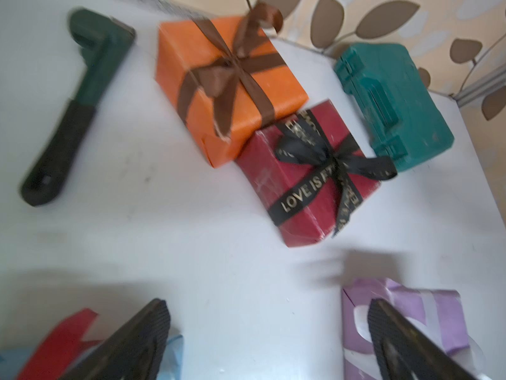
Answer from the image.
How far away along the pointing direction is the black lettered bow at (330, 158) from the gripper fingertips?
A. 260 mm B. 114 mm C. 172 mm
Answer:
C.
Hey, is the hand aimed at the black lettered bow at (330, 158) to within about 40 mm?
A. Yes B. No
Answer:
B.
